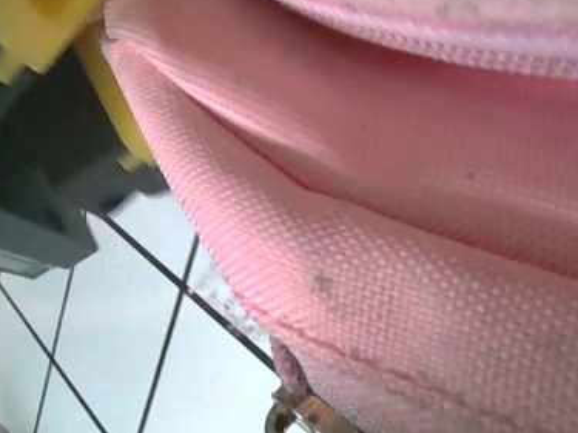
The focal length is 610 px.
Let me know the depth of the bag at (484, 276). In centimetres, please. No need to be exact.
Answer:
Maybe 6 cm.
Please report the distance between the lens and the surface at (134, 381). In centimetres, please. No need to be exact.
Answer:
It's about 29 cm away.
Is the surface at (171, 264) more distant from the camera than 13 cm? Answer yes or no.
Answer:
Yes.
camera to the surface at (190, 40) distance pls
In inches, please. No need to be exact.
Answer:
The depth is 3 in.
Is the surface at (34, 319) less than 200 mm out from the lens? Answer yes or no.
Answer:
No.
